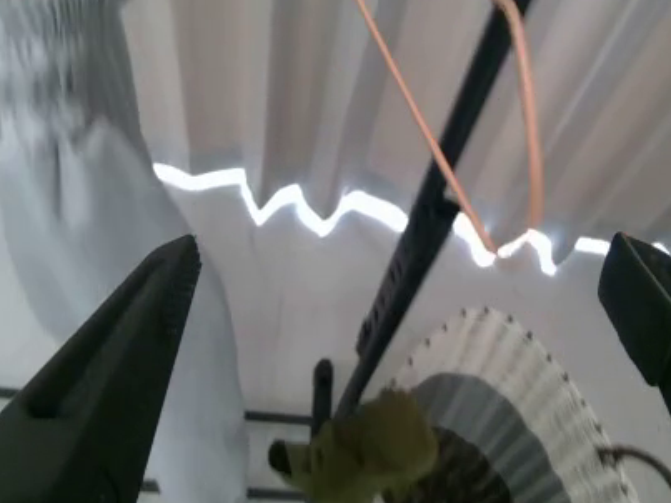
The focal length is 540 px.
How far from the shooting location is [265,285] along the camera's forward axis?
3.883ft

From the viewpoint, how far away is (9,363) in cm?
100.2

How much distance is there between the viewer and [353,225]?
4.273 ft

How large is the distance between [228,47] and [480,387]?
2.435ft

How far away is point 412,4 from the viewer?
0.91 m

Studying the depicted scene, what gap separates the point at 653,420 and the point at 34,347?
1.28m

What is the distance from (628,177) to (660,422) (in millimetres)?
543

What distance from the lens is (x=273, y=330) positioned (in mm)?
1126

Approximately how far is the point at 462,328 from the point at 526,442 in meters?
0.22

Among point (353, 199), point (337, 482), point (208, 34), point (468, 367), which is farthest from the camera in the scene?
point (353, 199)

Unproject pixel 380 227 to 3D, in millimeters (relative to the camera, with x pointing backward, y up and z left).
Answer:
(-1313, 59, -111)

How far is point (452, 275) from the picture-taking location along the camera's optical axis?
1.27 meters

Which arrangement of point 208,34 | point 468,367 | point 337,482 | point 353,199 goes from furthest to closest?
point 353,199, point 208,34, point 468,367, point 337,482

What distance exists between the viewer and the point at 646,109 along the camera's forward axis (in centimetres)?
100.1

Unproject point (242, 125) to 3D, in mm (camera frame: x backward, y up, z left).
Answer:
(-1150, 264, 194)

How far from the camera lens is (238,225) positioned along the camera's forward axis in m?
1.26

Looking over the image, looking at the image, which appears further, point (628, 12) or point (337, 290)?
point (337, 290)

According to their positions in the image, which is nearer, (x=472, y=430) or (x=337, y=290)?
(x=472, y=430)

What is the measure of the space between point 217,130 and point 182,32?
225mm

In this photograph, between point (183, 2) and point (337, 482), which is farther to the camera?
point (183, 2)

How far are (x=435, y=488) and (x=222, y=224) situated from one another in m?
0.72

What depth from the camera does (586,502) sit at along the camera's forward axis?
68.8 cm

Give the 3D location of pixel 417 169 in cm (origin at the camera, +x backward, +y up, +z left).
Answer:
(-119.3, 18.2, -18.2)
